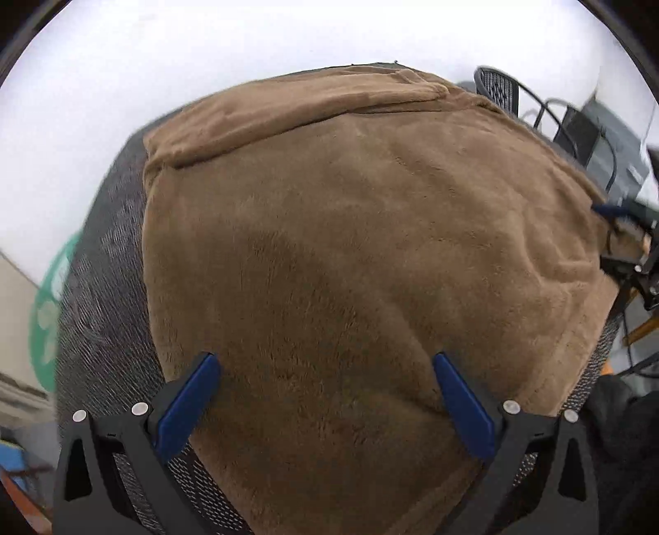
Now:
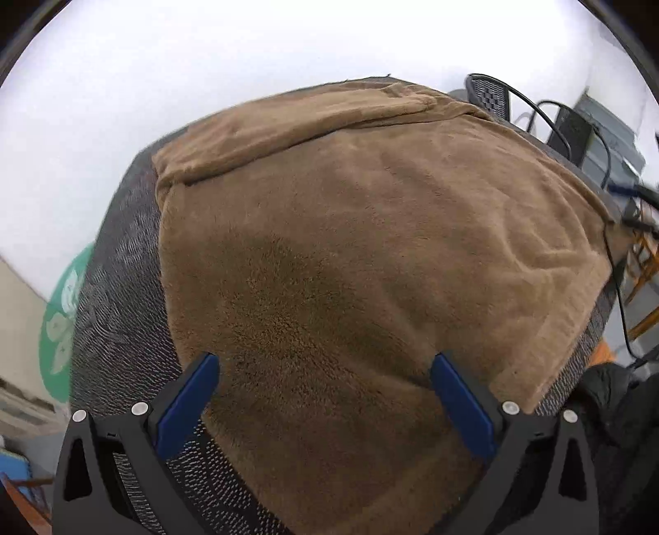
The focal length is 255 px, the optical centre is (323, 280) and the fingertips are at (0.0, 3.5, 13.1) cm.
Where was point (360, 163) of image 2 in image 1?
[367, 152]
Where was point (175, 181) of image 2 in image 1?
[164, 165]
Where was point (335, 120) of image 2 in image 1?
[339, 104]
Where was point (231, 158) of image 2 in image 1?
[224, 141]
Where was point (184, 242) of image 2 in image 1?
[170, 233]
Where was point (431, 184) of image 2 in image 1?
[444, 179]
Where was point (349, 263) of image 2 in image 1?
[353, 264]
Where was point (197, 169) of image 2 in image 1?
[188, 152]
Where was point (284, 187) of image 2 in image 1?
[281, 175]
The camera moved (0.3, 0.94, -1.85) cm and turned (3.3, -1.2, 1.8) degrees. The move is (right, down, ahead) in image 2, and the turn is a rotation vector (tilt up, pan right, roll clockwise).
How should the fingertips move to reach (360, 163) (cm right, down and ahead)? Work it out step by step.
Match in image 1: (367, 152)
Lens distortion: too large to triangulate
Estimated depth ≈ 21.2 cm
Right of the camera ≈ 3.4 cm
Down from the camera ≈ -10.6 cm
From the fingertips = (right, down, depth) - fingertips = (3.4, -10.6, 21.2) - (0.0, 3.5, 13.1) = (3.4, -14.1, 8.1) cm
Between the fingers? no
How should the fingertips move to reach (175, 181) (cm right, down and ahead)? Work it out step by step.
Match in image 1: (164, 165)
Lens distortion: too large to triangulate
Estimated depth ≈ 23.1 cm
Right of the camera ≈ -16.3 cm
Down from the camera ≈ -11.0 cm
From the fingertips = (right, down, depth) - fingertips = (-16.3, -11.0, 23.1) - (0.0, 3.5, 13.1) = (-16.3, -14.5, 10.0) cm
Between the fingers? no
